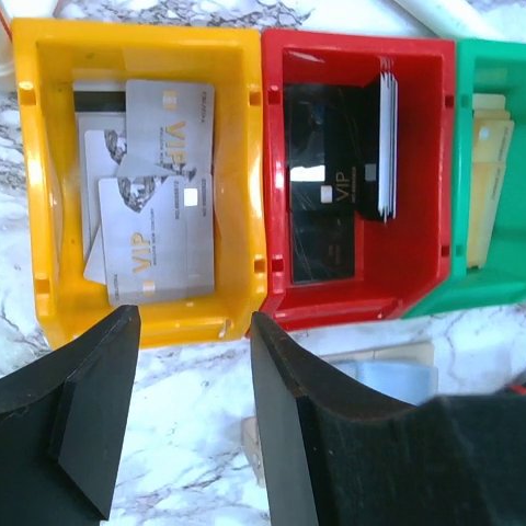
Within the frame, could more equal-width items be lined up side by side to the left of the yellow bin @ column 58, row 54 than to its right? No
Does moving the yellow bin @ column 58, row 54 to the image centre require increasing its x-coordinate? Yes
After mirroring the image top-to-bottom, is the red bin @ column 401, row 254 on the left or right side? Right
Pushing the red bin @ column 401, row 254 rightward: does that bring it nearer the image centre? No
